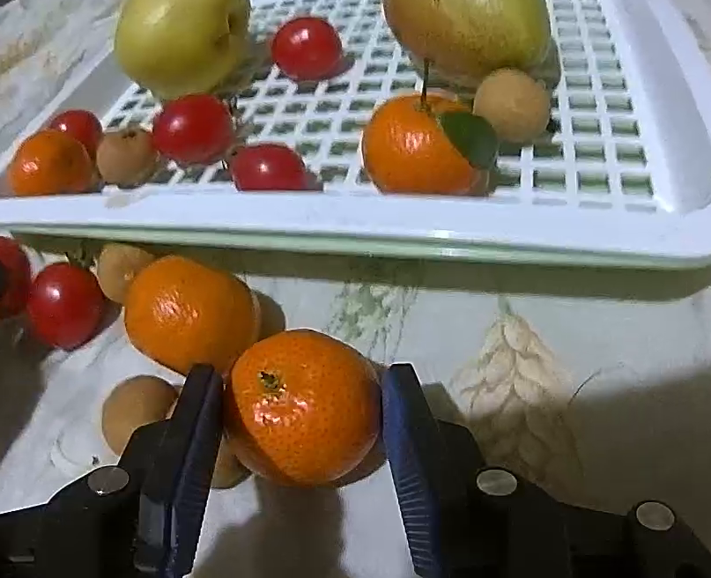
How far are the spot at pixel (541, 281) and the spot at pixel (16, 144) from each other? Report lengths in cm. I'd say 25.3 cm.
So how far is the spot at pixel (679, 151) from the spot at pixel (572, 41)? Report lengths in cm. That's roughly 9.4 cm.
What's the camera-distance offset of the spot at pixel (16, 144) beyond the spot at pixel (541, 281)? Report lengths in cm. Approximately 7.4 cm.
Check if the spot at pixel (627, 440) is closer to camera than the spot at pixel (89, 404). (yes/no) Yes.
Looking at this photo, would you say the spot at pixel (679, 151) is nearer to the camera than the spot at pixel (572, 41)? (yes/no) Yes.
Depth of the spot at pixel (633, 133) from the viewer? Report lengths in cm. 18.2 cm, roughly.
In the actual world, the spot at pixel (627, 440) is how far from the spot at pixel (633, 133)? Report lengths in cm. 11.8 cm or so.
